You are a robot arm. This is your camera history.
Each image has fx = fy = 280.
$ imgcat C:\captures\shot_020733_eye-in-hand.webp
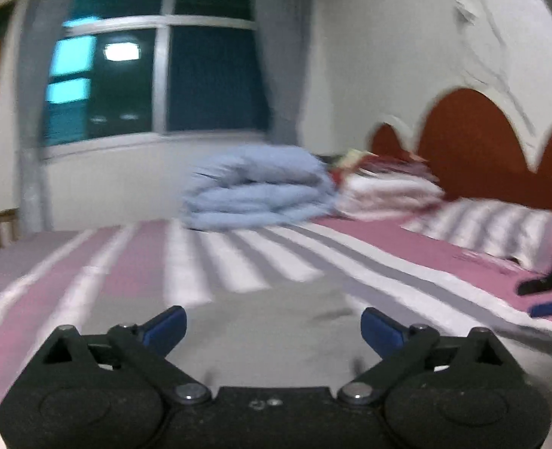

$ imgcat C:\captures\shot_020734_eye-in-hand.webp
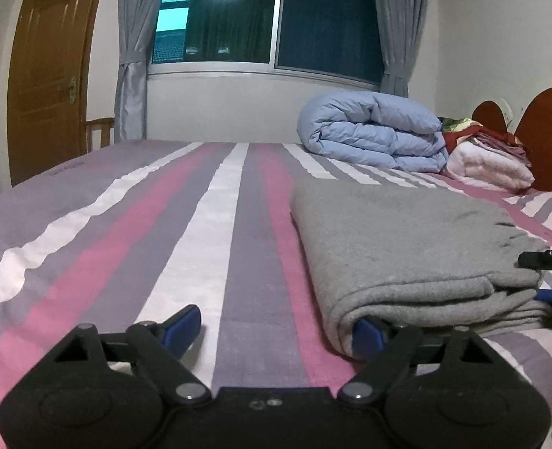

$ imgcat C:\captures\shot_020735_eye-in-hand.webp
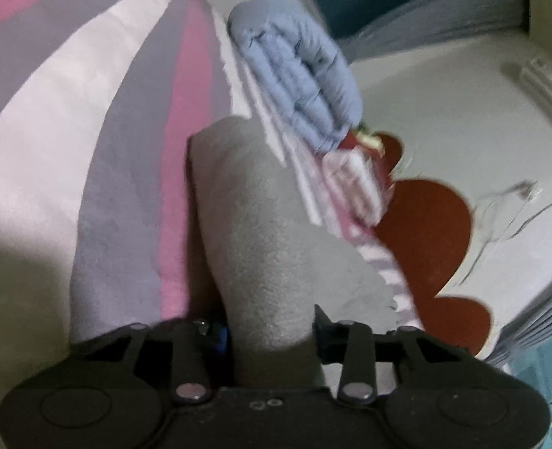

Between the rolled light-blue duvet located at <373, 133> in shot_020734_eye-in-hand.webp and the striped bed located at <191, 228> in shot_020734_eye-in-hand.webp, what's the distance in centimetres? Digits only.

85.0

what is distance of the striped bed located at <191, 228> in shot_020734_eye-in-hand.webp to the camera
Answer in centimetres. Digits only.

31.5

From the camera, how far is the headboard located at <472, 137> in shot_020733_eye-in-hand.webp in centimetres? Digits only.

98.9

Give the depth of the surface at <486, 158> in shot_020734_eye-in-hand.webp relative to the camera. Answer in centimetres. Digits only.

90.0

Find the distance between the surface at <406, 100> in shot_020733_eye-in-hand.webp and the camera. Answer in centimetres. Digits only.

136.3

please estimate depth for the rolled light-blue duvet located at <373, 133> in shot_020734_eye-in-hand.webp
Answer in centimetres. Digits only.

95.5

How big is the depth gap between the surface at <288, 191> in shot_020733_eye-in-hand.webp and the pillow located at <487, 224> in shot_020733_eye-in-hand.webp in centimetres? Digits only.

34.5

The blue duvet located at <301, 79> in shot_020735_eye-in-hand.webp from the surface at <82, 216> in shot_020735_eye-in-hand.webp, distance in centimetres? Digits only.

88.3

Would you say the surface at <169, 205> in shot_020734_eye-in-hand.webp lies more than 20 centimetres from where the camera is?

Yes

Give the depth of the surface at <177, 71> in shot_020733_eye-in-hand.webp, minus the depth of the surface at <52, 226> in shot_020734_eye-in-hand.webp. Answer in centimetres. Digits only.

136.4

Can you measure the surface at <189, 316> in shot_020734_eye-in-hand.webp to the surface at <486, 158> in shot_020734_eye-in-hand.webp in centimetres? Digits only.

122.7

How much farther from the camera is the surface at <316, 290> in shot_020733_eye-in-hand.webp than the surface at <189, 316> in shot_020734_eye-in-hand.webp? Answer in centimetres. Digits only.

28.8

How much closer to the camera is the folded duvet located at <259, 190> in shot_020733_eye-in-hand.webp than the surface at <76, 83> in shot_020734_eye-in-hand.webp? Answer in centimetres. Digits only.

36.8

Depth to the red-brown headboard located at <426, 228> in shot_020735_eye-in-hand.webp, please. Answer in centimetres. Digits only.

130.1

